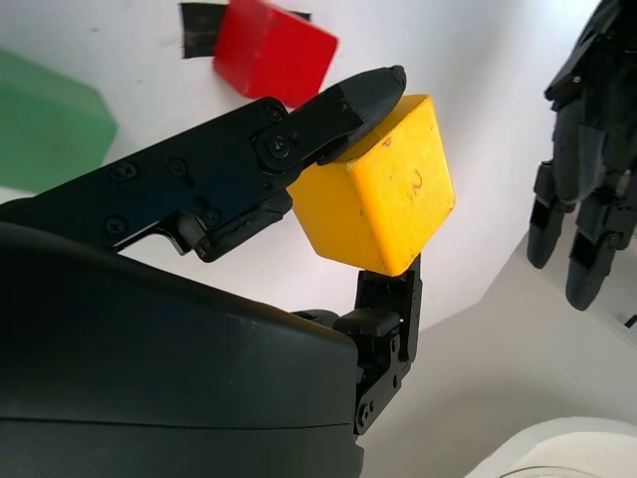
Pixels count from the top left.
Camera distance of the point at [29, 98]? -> Approximately 6 inches.
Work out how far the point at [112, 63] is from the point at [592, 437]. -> Approximately 45 inches.
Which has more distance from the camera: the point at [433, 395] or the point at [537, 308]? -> The point at [537, 308].
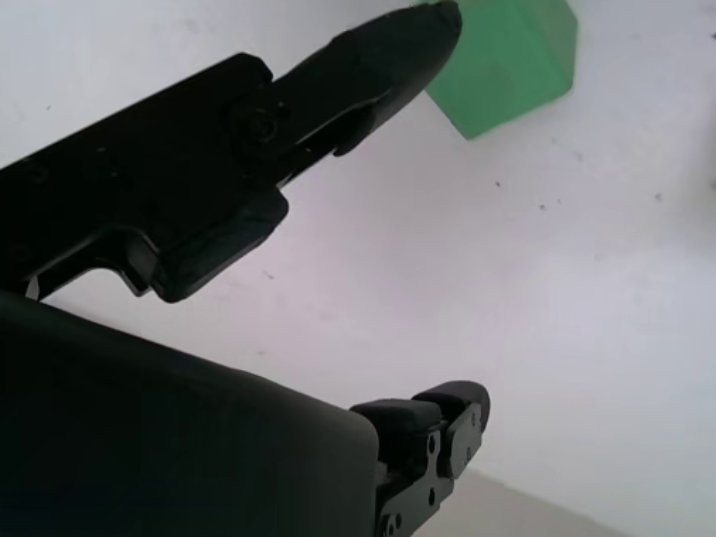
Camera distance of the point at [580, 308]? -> Approximately 15 inches.
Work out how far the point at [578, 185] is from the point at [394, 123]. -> Approximately 4 inches.
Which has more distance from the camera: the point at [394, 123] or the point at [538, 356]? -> The point at [538, 356].
